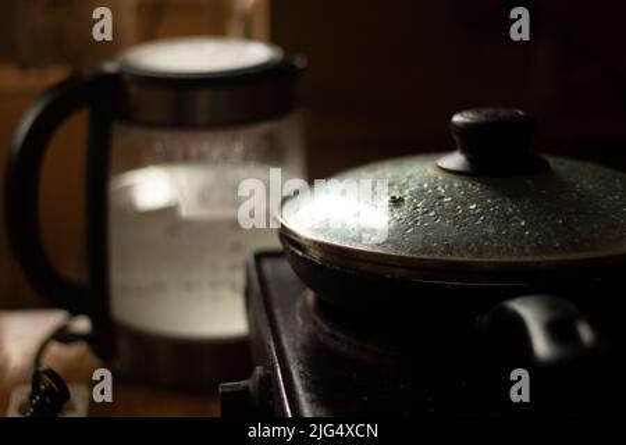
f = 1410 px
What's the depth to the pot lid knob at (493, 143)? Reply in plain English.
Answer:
The pot lid knob at (493, 143) sits 0.745 meters from the camera.
